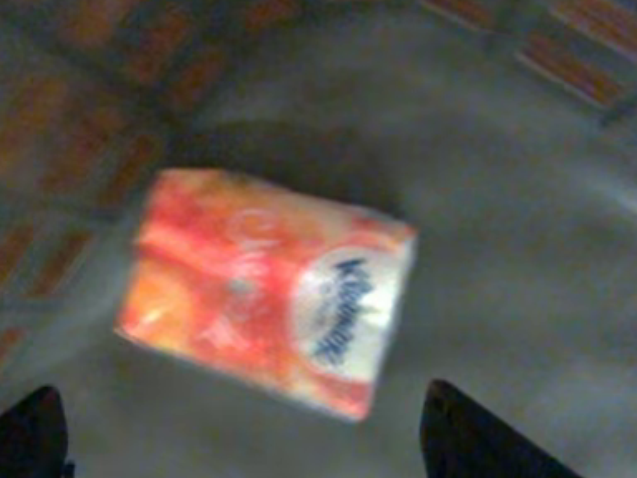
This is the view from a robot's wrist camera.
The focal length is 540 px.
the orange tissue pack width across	7.4 centimetres
